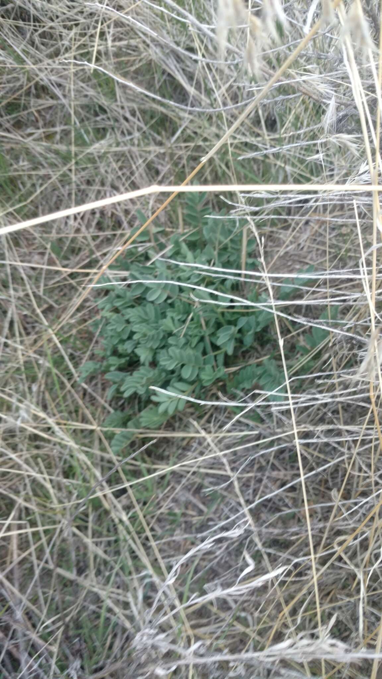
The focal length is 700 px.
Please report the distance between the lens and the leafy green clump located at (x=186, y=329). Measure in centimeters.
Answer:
Around 75.0cm.
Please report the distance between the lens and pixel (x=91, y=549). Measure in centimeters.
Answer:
Around 74.0cm.
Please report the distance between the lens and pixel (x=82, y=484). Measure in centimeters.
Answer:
Around 75.5cm.
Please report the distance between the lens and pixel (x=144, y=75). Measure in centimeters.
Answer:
Around 92.5cm.
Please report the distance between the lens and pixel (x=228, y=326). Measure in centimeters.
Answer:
Around 74.0cm.
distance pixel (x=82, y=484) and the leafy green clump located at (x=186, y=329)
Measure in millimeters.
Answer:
Best guess: 203mm.
